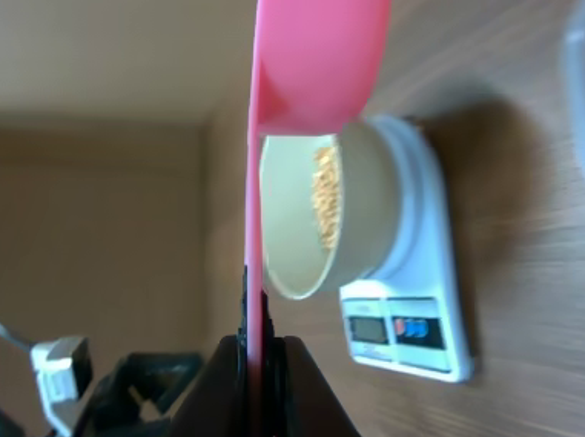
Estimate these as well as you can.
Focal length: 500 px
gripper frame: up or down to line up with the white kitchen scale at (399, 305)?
To aim directly at the white kitchen scale at (399, 305), the end effector must shift, in its own frame, down.
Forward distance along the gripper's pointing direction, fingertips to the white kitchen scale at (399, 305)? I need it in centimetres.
The approach depth from the fingertips to the white kitchen scale at (399, 305) is about 25.8 cm.
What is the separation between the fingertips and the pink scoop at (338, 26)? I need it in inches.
The pink scoop at (338, 26) is located 2.9 in from the end effector's fingertips.
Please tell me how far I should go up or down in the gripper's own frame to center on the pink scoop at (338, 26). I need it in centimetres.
In the gripper's own frame, the vertical correction needed to align with the pink scoop at (338, 26) is 5.5 cm up.
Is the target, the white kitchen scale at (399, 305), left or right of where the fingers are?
With the gripper as reference, the white kitchen scale at (399, 305) sits to the right.
